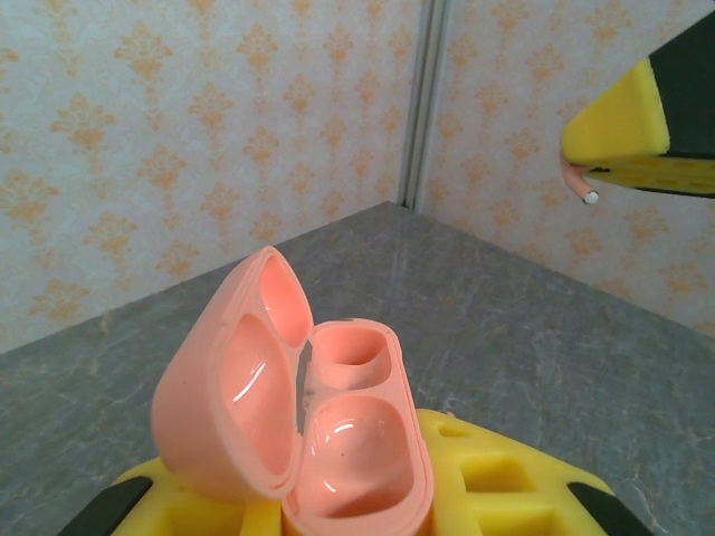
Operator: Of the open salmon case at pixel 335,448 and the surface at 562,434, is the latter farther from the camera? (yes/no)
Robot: yes
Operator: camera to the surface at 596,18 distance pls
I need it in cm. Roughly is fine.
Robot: 59 cm
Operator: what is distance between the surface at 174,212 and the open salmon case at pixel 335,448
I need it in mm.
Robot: 536 mm
